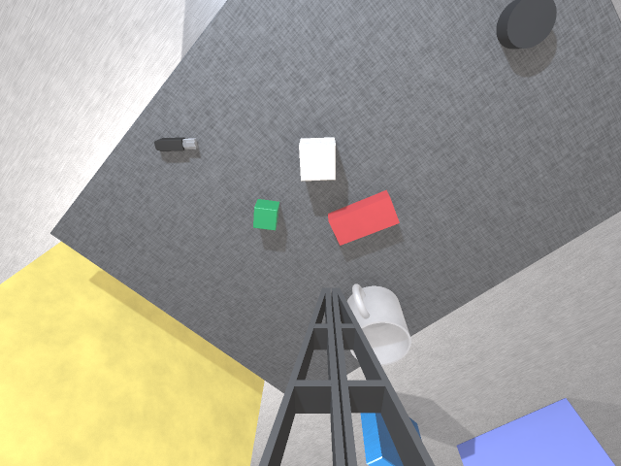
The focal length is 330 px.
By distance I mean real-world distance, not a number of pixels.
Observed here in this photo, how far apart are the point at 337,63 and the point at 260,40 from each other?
88mm

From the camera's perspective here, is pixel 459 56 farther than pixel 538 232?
No

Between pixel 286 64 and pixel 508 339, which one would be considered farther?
pixel 508 339

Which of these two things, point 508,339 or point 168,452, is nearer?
point 168,452

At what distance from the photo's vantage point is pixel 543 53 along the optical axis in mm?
361

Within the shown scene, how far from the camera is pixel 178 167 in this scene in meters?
0.43

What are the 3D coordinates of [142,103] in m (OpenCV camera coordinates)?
(-0.557, -0.428, 1.083)

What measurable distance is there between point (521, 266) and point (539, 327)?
1.30 metres

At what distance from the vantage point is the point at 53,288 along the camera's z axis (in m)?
0.58

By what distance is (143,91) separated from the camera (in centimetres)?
106.6

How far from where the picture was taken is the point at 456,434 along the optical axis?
74.31 inches

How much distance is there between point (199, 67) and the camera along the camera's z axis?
376mm

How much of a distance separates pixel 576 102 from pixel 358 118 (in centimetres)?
25.4

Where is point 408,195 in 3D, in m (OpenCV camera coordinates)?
(0.132, -0.050, 0.443)

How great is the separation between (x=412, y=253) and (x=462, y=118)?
194mm

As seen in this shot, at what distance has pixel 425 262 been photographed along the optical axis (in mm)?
492

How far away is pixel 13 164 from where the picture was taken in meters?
1.19
